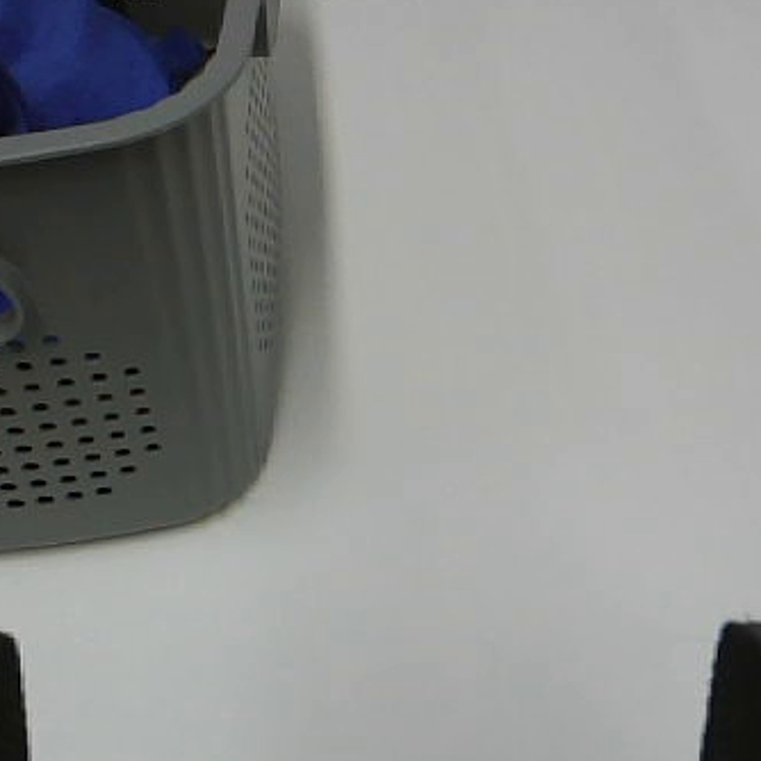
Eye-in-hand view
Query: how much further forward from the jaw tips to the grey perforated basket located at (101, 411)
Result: about 24.4 cm
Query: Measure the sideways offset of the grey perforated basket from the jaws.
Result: 8.2 cm to the left
